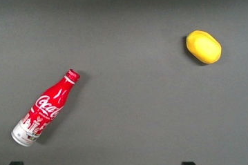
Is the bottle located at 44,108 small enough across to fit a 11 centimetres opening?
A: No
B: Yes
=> B: Yes
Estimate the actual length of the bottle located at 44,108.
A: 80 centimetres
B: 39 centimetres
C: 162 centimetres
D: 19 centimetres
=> D: 19 centimetres
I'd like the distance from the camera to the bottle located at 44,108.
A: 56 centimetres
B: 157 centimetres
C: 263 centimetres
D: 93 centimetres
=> A: 56 centimetres
